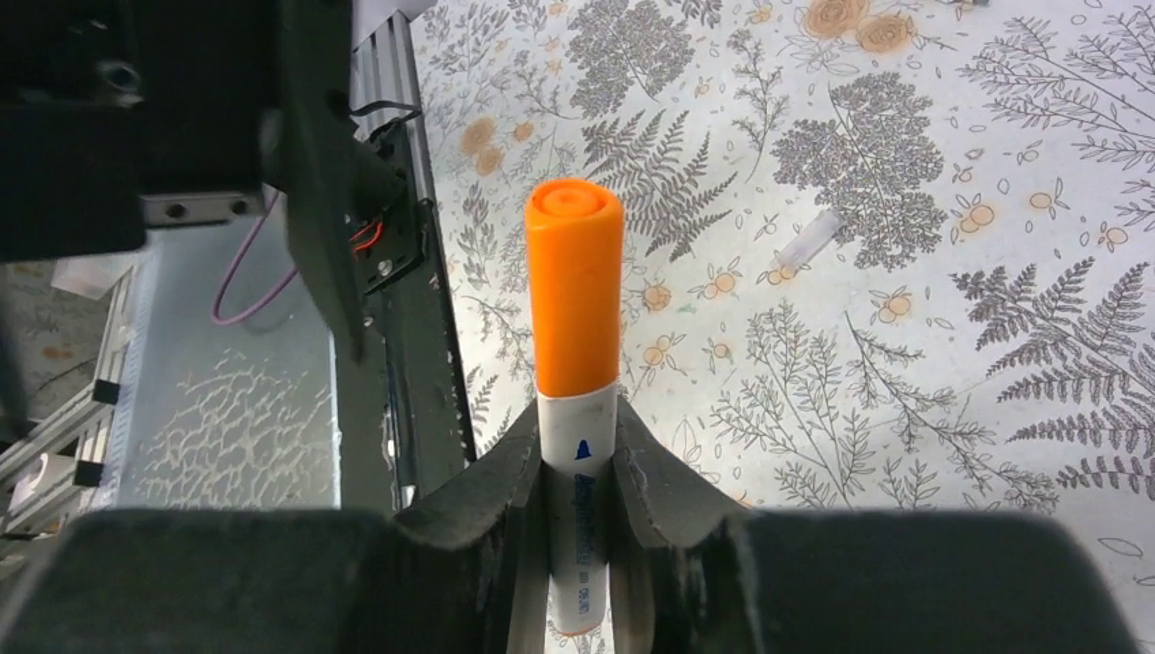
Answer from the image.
**Tell me the actual length of the orange pen cap. Report lengths in mm. Digits only.**
35

**For a two-finger grasp, how wide is the orange pen cap? Report lengths in mm. Digits only.**
14

**please estimate depth for the orange pen cap
Report lengths in mm. Digits only.**
84

